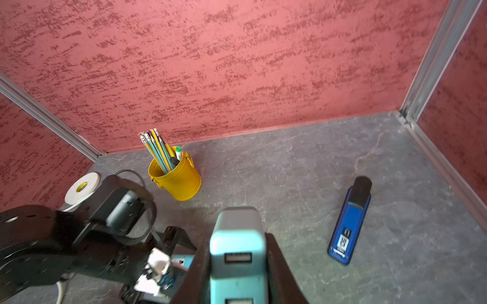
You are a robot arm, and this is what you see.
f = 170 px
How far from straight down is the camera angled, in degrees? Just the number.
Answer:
44
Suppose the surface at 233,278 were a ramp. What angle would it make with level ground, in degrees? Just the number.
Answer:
38
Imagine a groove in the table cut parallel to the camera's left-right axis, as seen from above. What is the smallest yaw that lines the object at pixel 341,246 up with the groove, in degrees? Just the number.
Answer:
54
